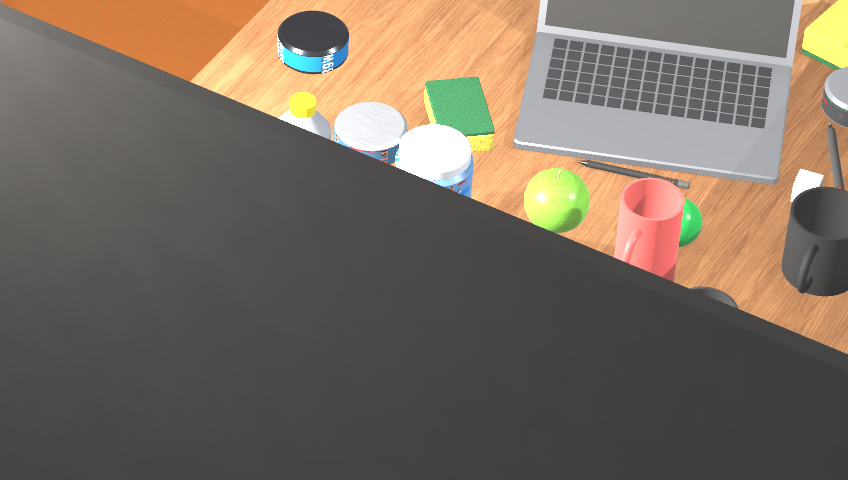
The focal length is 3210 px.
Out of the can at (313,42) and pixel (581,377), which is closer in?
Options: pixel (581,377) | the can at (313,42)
pixel (581,377)
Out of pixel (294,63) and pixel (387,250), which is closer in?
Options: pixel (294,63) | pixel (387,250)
pixel (387,250)
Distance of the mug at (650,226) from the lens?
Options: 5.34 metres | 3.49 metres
3.49 metres
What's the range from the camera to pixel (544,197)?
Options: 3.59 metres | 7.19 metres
3.59 metres
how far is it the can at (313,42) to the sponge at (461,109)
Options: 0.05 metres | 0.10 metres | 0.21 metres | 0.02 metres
0.21 metres
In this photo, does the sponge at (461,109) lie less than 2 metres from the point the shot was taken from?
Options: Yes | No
No
